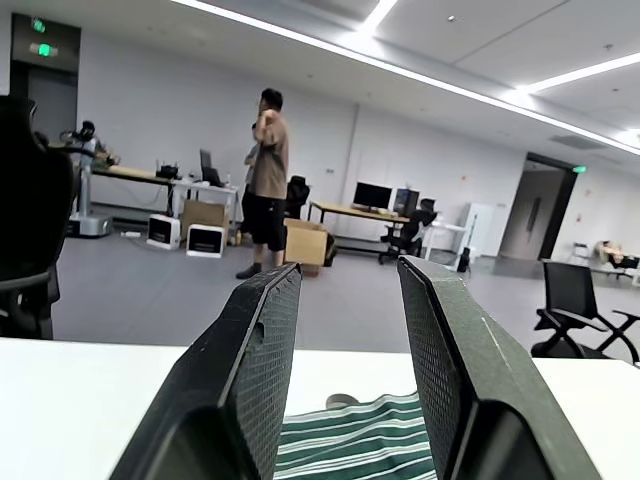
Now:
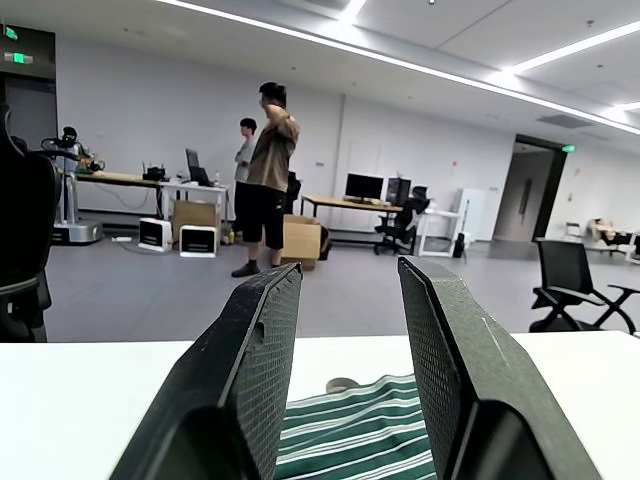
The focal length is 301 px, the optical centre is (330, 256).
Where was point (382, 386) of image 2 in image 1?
[381, 405]
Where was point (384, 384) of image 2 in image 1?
[383, 403]
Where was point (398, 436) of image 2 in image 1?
[395, 457]
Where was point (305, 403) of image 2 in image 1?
[305, 418]
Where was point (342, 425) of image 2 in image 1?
[341, 443]
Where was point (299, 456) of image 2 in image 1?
[298, 472]
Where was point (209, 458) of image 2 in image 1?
on the gripper
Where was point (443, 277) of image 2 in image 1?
on the gripper
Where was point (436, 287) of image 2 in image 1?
on the gripper
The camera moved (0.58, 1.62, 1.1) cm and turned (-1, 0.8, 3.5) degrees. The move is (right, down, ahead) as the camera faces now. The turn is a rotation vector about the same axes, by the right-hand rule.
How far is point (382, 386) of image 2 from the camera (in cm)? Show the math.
In image 1: (381, 405)
Lens distortion: small
With the camera's turn undone = (381, 405) rotated by (1, -0.8, -3.5) degrees = (385, 395)
Parallax in y = 395 - 386 = 9 px, too small to triangulate
Depth by eye ≈ 37.0 cm
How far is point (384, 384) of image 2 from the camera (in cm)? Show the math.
In image 1: (383, 403)
Lens distortion: small
With the camera's turn undone = (383, 403) rotated by (1, -0.8, -3.5) degrees = (387, 393)
Parallax in y = 393 - 384 = 9 px, too small to triangulate
Depth by eye ≈ 37.4 cm
